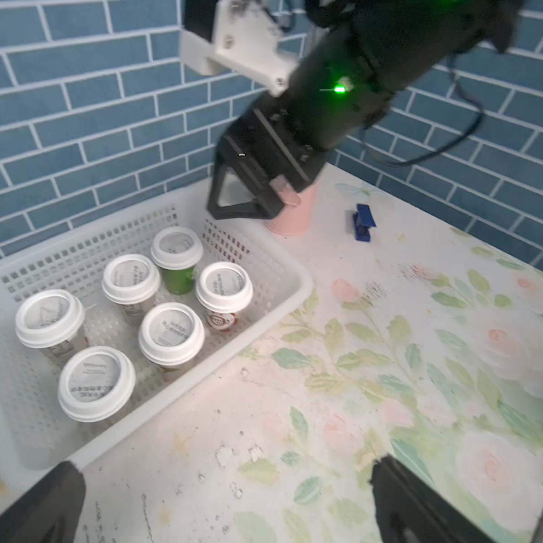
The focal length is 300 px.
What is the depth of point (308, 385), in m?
0.389
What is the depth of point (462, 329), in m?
0.454
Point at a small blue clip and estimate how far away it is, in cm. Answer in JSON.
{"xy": [362, 222], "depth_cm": 57.4}
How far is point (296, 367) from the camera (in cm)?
40.4
